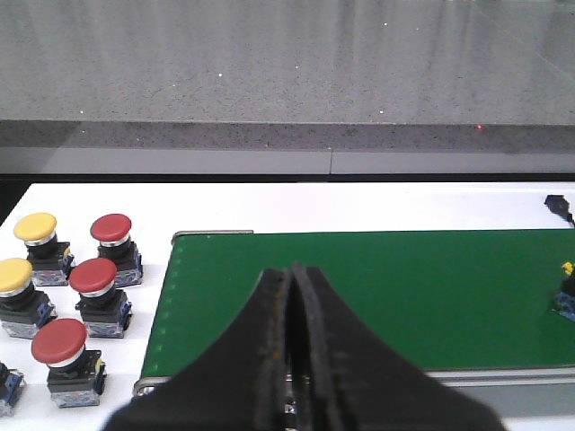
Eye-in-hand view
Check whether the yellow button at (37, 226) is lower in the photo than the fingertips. No
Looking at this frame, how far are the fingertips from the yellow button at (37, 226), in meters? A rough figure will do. 0.40 m
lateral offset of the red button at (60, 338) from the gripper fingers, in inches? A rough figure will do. Left: 7 in
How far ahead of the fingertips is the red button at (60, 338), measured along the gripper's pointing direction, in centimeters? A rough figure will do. 18 cm
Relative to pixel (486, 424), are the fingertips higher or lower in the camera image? Higher
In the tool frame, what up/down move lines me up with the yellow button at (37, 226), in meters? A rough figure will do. Down: 0.11 m
